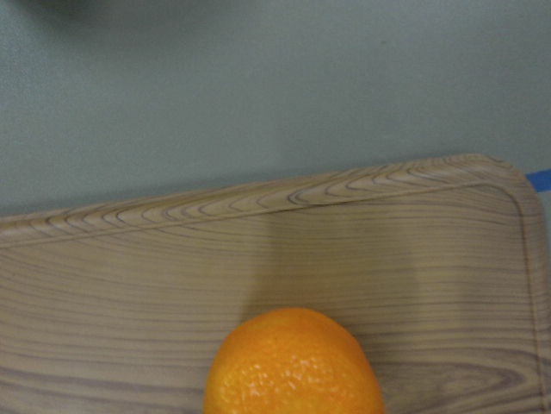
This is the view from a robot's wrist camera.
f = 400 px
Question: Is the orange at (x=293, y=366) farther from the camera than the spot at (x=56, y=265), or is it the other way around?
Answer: the spot at (x=56, y=265)

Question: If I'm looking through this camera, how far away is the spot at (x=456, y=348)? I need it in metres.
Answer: 0.186 m

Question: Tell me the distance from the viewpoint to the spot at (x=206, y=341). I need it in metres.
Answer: 0.189 m

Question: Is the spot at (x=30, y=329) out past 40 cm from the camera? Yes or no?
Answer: no

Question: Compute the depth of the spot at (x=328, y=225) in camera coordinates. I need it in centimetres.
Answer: 18.7 cm

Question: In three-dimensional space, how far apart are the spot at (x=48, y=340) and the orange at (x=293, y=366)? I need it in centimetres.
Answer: 12.6 cm

